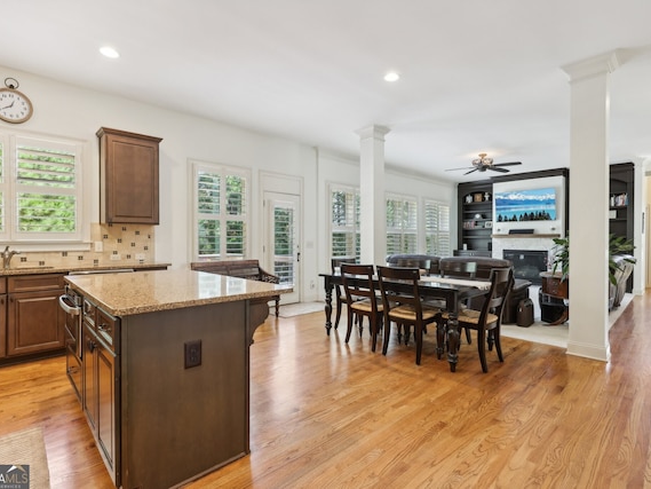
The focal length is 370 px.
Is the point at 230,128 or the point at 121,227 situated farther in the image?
the point at 230,128

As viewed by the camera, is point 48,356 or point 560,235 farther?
point 560,235

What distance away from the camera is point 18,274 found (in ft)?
10.9

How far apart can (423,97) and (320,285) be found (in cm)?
376

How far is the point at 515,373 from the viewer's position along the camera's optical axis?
3193mm

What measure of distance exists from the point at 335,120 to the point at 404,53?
6.61 feet

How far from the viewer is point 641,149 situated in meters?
7.09

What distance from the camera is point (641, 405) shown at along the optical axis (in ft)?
8.51

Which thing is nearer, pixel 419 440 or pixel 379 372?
pixel 419 440

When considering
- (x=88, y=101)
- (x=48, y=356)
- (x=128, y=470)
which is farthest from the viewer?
(x=88, y=101)

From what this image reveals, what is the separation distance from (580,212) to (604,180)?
0.34 meters

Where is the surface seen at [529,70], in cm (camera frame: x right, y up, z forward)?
(209, 178, 378)

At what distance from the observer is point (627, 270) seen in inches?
246

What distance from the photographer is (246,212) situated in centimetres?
574

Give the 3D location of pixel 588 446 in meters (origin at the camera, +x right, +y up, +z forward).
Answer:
(1.50, -1.15, 2.10)

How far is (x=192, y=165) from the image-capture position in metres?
5.16

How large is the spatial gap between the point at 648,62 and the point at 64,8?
17.0 feet

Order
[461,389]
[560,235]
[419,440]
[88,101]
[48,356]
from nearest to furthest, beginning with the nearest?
[419,440], [461,389], [48,356], [88,101], [560,235]

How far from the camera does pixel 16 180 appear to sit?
12.4 ft

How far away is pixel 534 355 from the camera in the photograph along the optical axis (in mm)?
3681

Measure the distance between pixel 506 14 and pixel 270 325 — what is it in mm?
4150

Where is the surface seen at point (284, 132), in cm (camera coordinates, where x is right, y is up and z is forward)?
(-67, 182, 594)

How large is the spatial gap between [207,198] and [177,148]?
2.57 feet
